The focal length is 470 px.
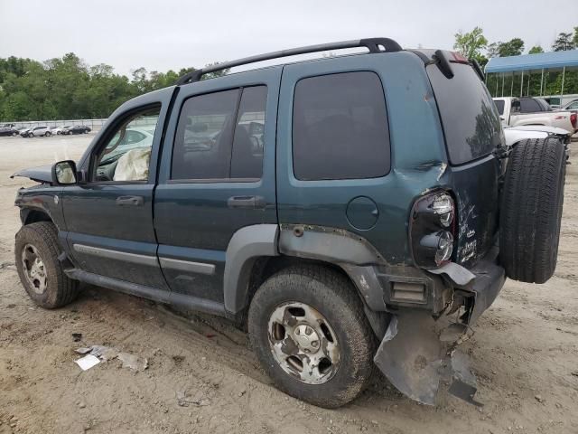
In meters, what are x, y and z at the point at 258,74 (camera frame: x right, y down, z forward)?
(-0.19, -0.88, 2.94)

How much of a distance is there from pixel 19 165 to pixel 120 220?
20.5m

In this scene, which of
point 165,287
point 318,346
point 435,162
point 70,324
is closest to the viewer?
point 435,162

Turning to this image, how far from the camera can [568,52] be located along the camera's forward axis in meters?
28.8

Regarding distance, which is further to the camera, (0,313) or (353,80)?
(0,313)

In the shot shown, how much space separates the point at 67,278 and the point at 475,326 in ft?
11.7

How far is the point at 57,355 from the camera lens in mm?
3588

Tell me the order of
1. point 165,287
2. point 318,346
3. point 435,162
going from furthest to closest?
point 165,287
point 318,346
point 435,162

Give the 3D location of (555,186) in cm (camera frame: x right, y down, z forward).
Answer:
(147, -17, 261)

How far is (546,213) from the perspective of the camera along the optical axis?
2.57 meters

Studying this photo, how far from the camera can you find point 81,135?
2050 inches

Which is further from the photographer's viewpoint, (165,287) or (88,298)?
(88,298)

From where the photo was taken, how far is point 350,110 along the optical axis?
2525 mm

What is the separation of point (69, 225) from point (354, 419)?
280 centimetres

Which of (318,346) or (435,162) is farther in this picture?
(318,346)

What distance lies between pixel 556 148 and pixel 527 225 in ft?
1.58

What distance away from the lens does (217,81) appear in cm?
316

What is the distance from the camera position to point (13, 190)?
12.6 metres

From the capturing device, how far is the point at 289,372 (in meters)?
2.89

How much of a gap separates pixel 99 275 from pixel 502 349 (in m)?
3.20

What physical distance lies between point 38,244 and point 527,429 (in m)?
4.08

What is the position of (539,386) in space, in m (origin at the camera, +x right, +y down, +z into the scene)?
(1.57, 1.06, 2.97)

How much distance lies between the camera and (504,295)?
4375 millimetres
